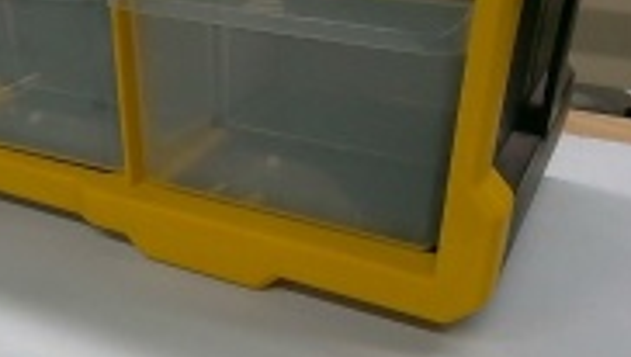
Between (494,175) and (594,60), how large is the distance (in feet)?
4.172

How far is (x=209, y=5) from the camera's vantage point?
0.230 m

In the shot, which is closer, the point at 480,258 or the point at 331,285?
the point at 480,258

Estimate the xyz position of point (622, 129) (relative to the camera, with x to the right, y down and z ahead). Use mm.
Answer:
(181, -27, 471)

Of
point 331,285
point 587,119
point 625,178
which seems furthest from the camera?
point 587,119

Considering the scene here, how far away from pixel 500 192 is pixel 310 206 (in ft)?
0.212

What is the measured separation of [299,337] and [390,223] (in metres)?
0.047

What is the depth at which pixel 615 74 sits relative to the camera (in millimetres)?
1400

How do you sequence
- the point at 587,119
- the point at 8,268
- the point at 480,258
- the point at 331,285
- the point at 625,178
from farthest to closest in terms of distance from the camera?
the point at 587,119
the point at 625,178
the point at 8,268
the point at 331,285
the point at 480,258

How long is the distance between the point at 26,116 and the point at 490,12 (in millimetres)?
190

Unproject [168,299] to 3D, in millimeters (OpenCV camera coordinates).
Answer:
(-52, 42, 258)

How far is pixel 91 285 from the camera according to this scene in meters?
0.263

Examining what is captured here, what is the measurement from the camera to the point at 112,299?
10.08 inches

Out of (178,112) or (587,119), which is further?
(587,119)

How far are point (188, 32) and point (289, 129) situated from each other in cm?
4.6

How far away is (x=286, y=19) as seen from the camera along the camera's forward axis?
0.724 ft

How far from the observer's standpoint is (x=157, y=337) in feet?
0.779

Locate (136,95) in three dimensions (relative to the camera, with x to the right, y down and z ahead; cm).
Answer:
(-6.4, -2.9, 26.8)

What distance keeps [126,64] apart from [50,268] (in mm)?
81

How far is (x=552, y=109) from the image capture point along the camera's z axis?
27.2 centimetres

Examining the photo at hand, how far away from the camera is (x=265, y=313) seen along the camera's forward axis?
25.2 cm

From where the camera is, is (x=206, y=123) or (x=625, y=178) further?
(x=625, y=178)

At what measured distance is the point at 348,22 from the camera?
0.214 metres
